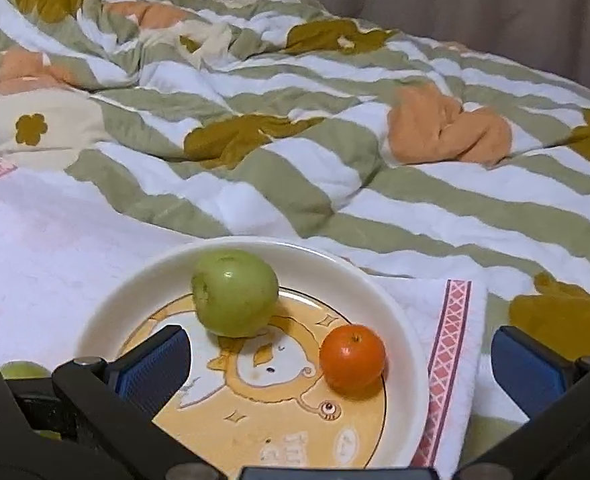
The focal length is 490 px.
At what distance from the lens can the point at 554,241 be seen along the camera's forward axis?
0.632 m

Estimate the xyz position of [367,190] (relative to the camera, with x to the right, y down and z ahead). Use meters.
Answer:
(0.107, -0.074, 0.738)

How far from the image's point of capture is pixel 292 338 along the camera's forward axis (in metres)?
0.310

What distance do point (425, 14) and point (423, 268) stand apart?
96.0cm

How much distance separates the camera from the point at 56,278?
34.5 centimetres

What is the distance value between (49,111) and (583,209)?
0.909 meters

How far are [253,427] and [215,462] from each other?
3.0cm

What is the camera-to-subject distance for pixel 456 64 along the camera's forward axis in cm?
102.3

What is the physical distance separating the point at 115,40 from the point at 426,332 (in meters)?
0.977

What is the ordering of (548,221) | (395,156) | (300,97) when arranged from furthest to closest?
(300,97), (395,156), (548,221)

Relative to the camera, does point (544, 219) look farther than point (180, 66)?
No

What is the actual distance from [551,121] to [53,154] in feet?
2.929

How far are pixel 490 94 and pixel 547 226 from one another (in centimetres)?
38.8

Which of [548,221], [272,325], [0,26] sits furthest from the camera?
[0,26]

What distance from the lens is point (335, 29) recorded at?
1117 mm

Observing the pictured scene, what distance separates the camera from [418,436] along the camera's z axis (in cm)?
23.3

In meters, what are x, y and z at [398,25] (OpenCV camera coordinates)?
(0.283, -0.599, 1.292)

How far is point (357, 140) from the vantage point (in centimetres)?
73.9

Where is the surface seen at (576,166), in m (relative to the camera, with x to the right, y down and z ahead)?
(0.479, -0.121, 0.754)

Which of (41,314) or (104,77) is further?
(104,77)

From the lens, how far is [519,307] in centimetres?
47.6

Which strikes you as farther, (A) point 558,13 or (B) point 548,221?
(A) point 558,13

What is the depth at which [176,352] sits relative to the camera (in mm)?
126
